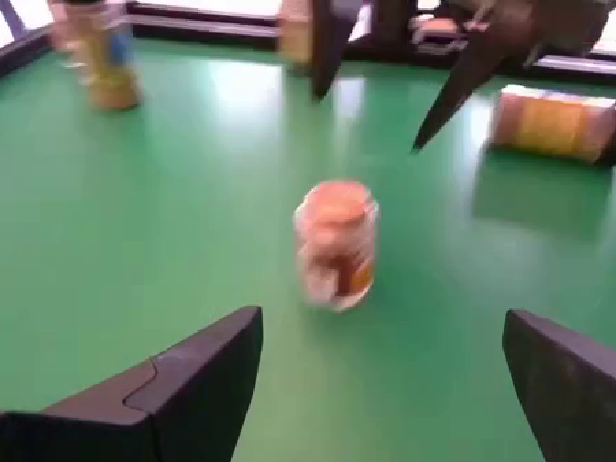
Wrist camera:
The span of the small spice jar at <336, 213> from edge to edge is 37 millimetres.
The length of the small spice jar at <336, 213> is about 65 millimetres.
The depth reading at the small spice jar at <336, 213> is 200 millimetres.
